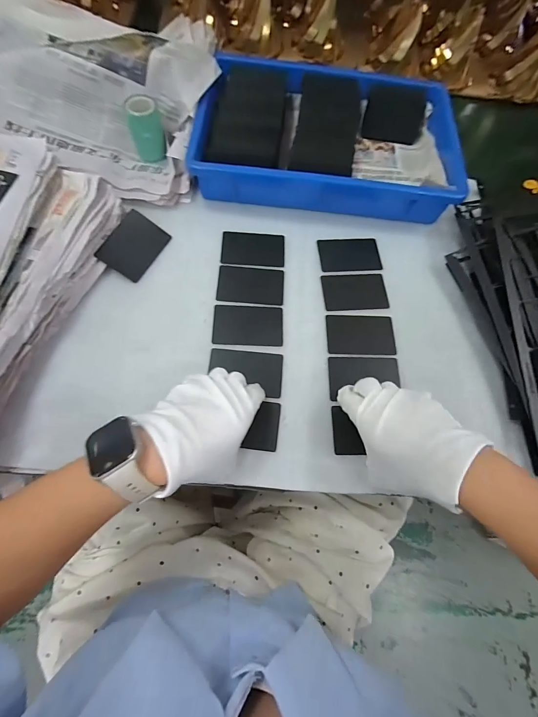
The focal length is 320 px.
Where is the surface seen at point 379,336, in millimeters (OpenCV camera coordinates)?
(138, -27, 405)

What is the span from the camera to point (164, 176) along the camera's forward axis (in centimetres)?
45.4

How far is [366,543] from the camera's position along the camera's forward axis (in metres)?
0.407

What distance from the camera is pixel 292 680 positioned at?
19.1 cm

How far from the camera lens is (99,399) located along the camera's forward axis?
1.241 feet

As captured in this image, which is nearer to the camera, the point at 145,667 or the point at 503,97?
the point at 145,667

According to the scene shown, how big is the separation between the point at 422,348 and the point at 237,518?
0.371m

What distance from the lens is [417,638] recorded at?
0.922 meters

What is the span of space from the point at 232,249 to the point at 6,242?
24.3cm

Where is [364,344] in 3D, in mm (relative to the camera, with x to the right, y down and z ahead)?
(118, -17, 400)

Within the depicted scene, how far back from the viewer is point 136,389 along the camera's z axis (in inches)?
15.44

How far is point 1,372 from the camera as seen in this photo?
31.5cm

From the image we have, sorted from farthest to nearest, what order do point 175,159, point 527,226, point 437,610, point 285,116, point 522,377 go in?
point 437,610 → point 285,116 → point 175,159 → point 527,226 → point 522,377

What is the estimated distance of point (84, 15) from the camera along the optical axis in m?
0.490

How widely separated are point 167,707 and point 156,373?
29.1cm

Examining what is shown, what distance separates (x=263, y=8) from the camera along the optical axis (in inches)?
20.20

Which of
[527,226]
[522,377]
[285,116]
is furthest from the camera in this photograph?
[285,116]

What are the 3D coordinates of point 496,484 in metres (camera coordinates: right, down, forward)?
(0.182, 0.101, 0.258)

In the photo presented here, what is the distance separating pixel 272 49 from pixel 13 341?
0.639m

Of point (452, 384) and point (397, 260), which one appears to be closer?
point (452, 384)

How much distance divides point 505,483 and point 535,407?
136 mm

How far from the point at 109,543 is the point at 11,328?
275mm

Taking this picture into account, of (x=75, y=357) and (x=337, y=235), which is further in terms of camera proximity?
(x=337, y=235)
